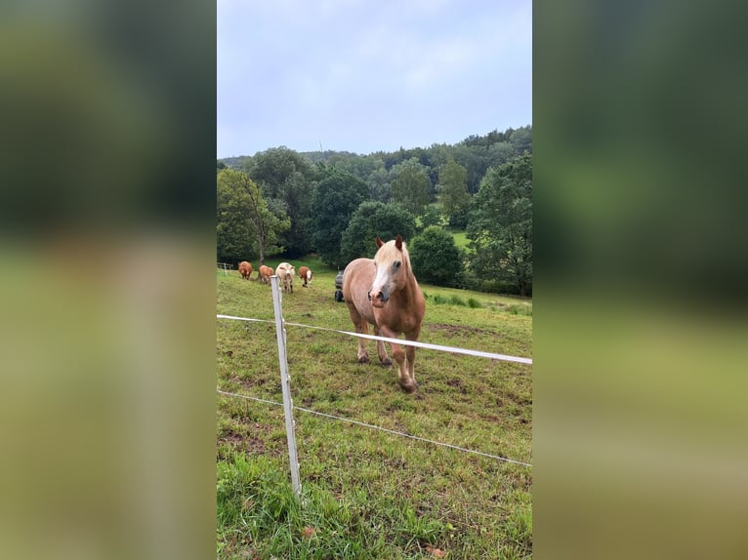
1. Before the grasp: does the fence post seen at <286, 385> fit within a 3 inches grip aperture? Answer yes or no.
Yes.
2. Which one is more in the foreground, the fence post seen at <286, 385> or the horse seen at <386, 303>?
fence post
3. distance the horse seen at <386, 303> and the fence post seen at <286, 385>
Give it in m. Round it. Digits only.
1.84
